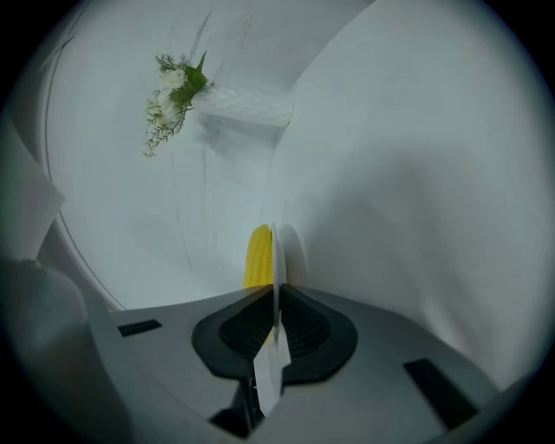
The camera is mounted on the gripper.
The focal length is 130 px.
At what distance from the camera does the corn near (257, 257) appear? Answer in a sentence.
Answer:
The camera is 15.1 cm from the corn near (257, 257).
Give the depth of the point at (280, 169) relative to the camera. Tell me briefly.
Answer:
Close to 25.6 cm.
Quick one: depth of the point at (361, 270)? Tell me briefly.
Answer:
Roughly 6.2 cm from the viewpoint.
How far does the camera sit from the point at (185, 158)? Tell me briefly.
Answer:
Roughly 33.0 cm from the viewpoint.
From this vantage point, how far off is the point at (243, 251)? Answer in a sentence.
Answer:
I'd estimate 55.7 cm.
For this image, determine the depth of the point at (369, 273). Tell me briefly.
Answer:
5.6 cm, roughly.
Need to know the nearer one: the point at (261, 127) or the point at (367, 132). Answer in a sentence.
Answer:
I'd say the point at (367, 132).
